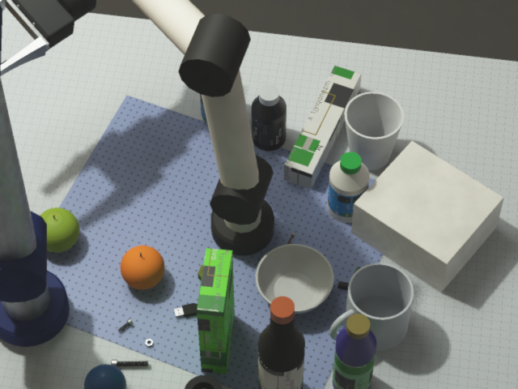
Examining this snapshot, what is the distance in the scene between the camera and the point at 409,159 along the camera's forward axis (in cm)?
204.6

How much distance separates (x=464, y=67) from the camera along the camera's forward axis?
88.29 inches

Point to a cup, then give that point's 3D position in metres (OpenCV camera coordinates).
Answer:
(373, 122), at (0.173, -0.108, 2.136)

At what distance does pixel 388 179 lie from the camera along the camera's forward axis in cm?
202.6

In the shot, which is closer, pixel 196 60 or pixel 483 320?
pixel 196 60

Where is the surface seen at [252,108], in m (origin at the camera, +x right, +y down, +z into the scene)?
(-0.009, -0.128, 2.097)

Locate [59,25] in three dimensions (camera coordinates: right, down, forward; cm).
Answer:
(-26.9, -22.8, 191.3)

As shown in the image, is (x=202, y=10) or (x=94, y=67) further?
(x=202, y=10)

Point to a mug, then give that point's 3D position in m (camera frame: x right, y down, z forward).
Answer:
(380, 301), at (0.171, 0.150, 1.999)

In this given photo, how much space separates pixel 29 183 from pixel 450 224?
0.629 meters

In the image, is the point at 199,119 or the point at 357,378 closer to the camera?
the point at 357,378

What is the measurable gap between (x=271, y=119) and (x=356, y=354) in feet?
1.402

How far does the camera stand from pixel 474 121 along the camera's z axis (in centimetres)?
218.3

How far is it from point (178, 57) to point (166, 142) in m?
0.169

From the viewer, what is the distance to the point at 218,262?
1.839m

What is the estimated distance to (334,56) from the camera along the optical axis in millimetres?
2256

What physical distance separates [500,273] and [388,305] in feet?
0.568

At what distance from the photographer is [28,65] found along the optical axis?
2.247 m

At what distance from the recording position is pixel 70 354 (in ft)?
6.425
